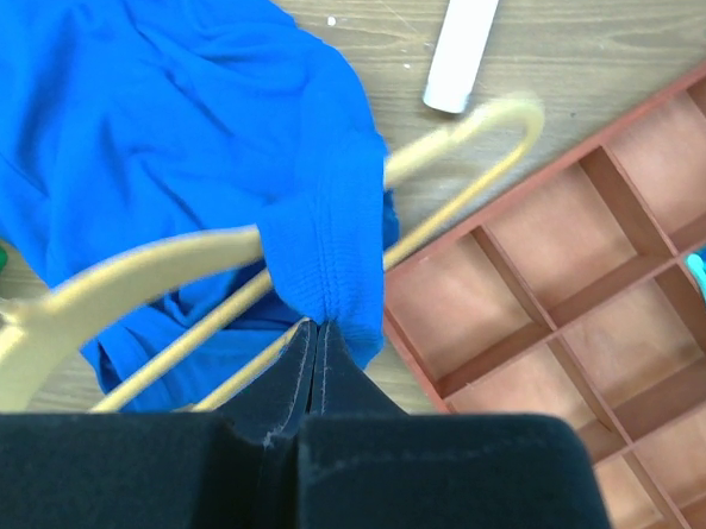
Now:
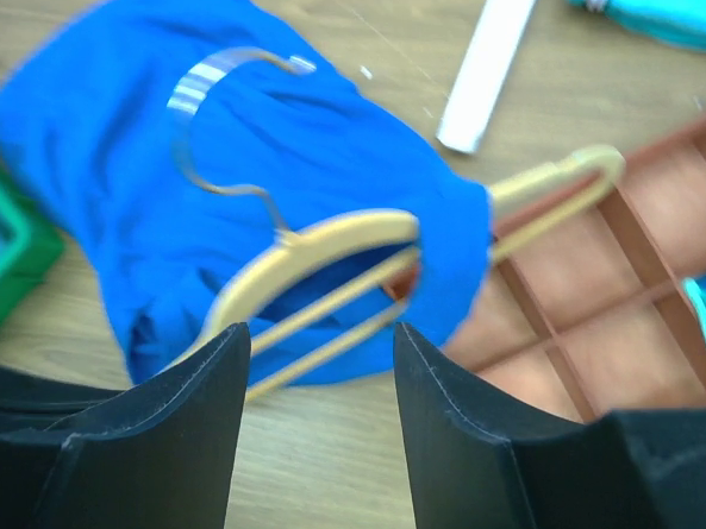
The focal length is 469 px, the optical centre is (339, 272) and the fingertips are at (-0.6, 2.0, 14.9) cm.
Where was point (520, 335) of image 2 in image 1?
[517, 322]
